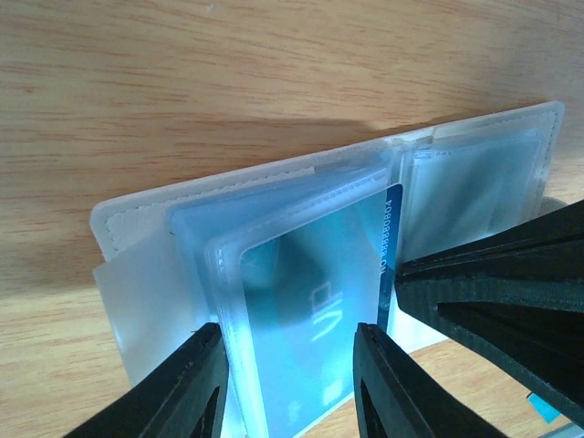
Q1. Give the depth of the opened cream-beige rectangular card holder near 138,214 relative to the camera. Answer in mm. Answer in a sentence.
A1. From the lens, the opened cream-beige rectangular card holder near 138,214 is about 91 millimeters away.

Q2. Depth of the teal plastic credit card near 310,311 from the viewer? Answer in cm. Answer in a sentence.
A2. The teal plastic credit card near 310,311 is at a depth of 10.4 centimeters.

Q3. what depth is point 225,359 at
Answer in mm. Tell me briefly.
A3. Point 225,359 is at a depth of 98 millimeters.

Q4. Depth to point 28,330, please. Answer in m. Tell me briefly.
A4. Measured from the camera, point 28,330 is 0.095 meters away.

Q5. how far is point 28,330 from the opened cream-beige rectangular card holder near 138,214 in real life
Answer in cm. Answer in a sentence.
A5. A straight line from the opened cream-beige rectangular card holder near 138,214 to point 28,330 would be 4.4 centimeters long.

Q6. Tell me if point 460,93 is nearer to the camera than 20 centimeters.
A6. yep

